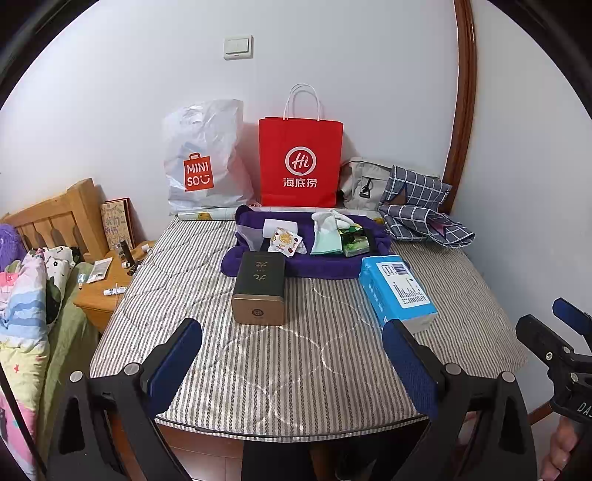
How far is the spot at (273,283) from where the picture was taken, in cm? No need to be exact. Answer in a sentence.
The image puts the spot at (273,283) at a depth of 35 cm.

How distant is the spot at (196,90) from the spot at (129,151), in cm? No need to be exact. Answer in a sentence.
The distance separating the spot at (129,151) and the spot at (196,90) is roughly 34 cm.

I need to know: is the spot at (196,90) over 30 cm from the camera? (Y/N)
Y

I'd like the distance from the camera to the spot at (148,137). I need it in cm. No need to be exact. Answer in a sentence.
The spot at (148,137) appears at a camera distance of 59 cm.

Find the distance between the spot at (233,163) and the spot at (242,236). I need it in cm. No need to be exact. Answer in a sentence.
The distance separating the spot at (233,163) and the spot at (242,236) is roughly 22 cm.

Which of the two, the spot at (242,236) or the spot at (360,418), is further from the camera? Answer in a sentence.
Of the spot at (242,236) and the spot at (360,418), the more remote from the camera is the spot at (242,236).

